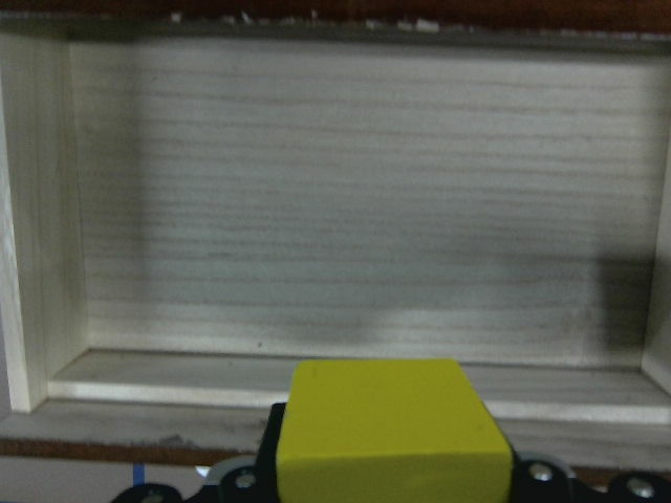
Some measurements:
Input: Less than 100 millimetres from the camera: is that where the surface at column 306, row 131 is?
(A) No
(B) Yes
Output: A
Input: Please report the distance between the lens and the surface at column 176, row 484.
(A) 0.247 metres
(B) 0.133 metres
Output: A
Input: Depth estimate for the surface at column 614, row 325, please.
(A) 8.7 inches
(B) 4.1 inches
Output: A
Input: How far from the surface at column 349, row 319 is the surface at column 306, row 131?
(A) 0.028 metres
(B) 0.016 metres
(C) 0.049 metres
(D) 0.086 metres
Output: D
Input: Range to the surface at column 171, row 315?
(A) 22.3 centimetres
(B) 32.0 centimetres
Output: A
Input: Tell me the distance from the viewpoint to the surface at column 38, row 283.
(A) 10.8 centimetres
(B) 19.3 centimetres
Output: B
